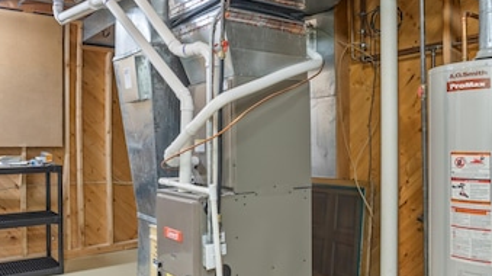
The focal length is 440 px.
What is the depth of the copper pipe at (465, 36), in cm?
255.1
